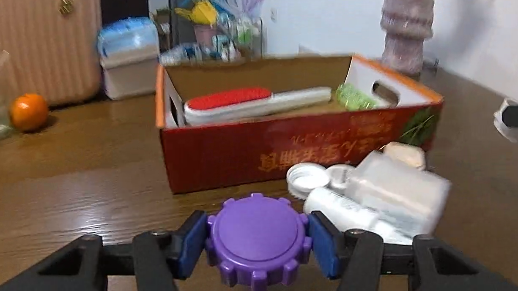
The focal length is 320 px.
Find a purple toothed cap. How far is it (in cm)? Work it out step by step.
Position in the image: (257, 241)
Edge pixels: (209, 254), (306, 232)
Apparent size = √((306 - 209)² + (254 - 232)²) = 99 px
True size ≈ 4.5 cm
Distance = focal length · true size / apparent size = 320 · 4.5 / 99 = 14.5 cm
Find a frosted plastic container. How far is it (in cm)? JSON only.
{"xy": [396, 186], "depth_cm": 25.0}
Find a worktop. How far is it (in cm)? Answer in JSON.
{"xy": [49, 197], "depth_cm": 28.0}
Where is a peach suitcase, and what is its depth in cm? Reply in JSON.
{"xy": [24, 36], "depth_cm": 39.6}
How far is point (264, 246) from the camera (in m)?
0.133
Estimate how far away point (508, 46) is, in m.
0.588
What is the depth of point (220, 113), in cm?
41.2
